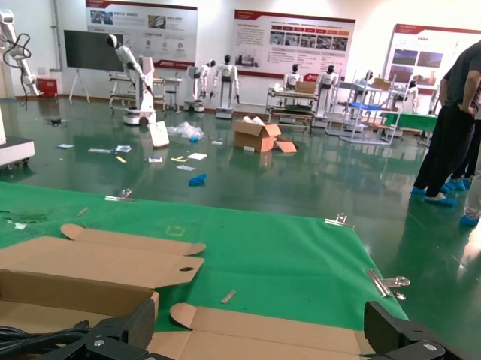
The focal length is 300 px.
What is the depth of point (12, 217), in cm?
65.7
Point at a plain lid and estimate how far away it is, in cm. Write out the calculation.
Position in the image: (74, 232)
Endpoints: (61, 230), (202, 251)
Apparent span = √((202 − 61)² + (251 − 230)²) = 143 px
True span ≈ 30.0 cm
Depth = focal length × true span ÷ apparent span = 300 × 30.0 ÷ 143 = 62.9 cm
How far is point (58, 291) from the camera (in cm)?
42.4
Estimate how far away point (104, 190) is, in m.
2.72
